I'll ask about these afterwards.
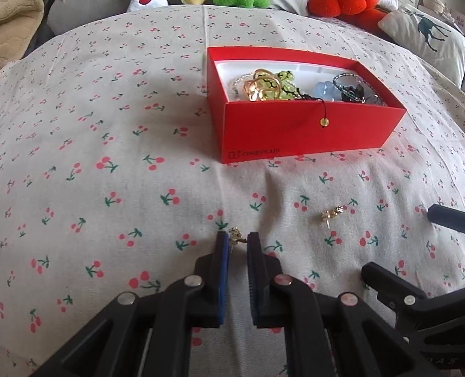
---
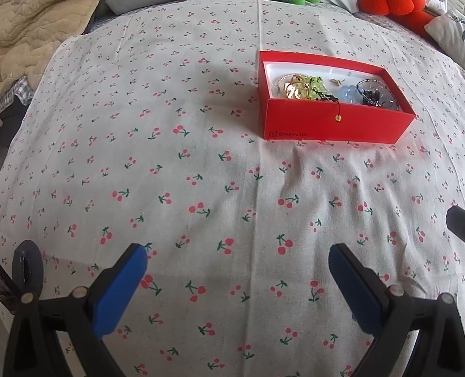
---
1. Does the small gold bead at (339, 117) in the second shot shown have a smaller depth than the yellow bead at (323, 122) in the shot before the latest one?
No.
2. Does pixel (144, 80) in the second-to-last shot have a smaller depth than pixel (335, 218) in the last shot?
No.
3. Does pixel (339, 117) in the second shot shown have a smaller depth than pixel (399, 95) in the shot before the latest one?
Yes.
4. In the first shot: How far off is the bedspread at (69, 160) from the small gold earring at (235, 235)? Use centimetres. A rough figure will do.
~15 centimeters.
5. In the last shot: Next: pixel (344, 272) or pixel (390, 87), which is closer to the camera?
Pixel (344, 272).
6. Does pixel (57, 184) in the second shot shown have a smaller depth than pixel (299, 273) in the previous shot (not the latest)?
No.
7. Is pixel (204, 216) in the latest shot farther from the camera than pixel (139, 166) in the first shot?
Yes.
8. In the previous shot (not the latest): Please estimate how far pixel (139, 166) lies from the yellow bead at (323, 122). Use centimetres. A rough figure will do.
~13 centimeters.
